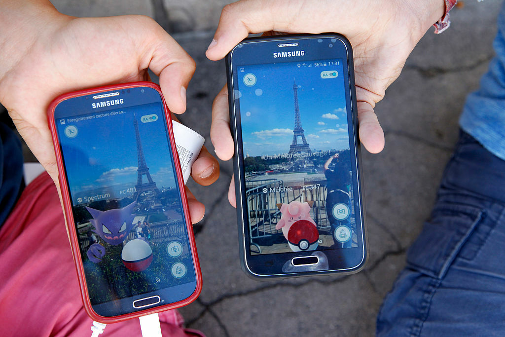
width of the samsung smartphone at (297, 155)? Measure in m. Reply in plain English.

Looks like 0.075 m.

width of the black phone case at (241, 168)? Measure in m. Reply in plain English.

Looks like 0.077 m.

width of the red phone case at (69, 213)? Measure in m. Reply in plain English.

Looks like 0.073 m.

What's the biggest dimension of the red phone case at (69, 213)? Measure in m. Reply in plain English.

Around 0.136 m, longest side.

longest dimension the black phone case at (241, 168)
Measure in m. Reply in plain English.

Estimated 0.146 m.

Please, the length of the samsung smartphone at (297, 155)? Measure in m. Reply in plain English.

My estimate is 0.144 m.

